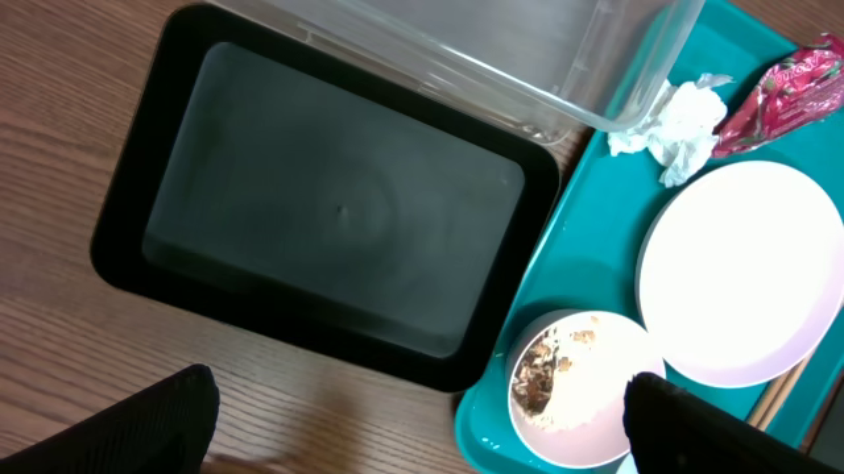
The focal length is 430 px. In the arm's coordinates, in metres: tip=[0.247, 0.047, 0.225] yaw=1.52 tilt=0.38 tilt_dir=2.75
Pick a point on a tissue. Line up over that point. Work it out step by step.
Tissue: at (673, 132)
Where the gripper would land: (380, 253)
Offset right in the image ≈ 0.214 m
Offset up in the image ≈ 0.094 m
Image right, in the arm's axes = (cos(yaw), sin(yaw)) = (cos(1.52), sin(1.52)) = (0.051, 0.999)
Image up, in the arm's axes = (-sin(yaw), cos(yaw)) = (-0.999, 0.051)
Move = offset right × image right + offset up × image up = 0.214 × (0.051, 0.999) + 0.094 × (-0.999, 0.051) = (-0.083, 0.219) m
Goal = tip + move = (0.247, 0.047) + (-0.083, 0.219) = (0.164, 0.266) m
Length of the move = √((-0.083)² + 0.219²) = 0.234 m
Lined up to begin with (within 0.02 m)? 0.234 ≥ 0.02, so no
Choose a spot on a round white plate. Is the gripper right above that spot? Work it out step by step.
Round white plate: at (740, 290)
Where the gripper would land: (380, 253)
Offset right in the image ≈ 0.305 m
Offset up in the image ≈ -0.032 m
Image right, in the arm's axes = (cos(yaw), sin(yaw)) = (cos(1.52), sin(1.52)) = (0.051, 0.999)
Image up, in the arm's axes = (-sin(yaw), cos(yaw)) = (-0.999, 0.051)
Move = offset right × image right + offset up × image up = 0.305 × (0.051, 0.999) + (-0.032) × (-0.999, 0.051) = (0.048, 0.303) m
Goal = tip + move = (0.247, 0.047) + (0.048, 0.303) = (0.295, 0.350) m
Length of the move = √(0.048² + 0.303²) = 0.307 m
Lined up (within 0.02 m)? 0.307 ≥ 0.02, so no
